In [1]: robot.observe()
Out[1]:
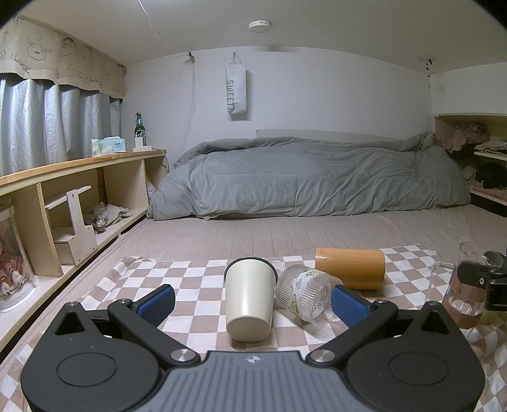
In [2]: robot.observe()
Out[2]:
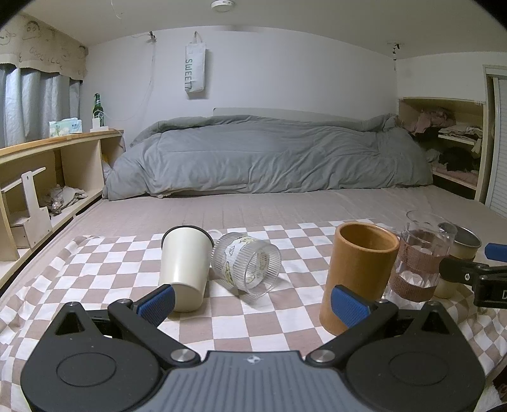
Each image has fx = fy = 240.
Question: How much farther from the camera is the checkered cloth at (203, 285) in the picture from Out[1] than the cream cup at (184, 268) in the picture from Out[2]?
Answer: 0.136 metres

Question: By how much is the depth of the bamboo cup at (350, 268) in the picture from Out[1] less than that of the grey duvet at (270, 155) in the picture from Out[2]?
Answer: 0.717 metres

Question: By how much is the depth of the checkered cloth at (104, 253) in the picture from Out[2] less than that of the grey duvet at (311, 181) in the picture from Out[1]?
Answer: 0.672 metres

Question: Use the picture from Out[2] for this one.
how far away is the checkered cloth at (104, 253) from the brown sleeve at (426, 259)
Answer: 0.532 metres

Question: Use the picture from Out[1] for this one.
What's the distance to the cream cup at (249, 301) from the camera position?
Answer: 0.294 metres

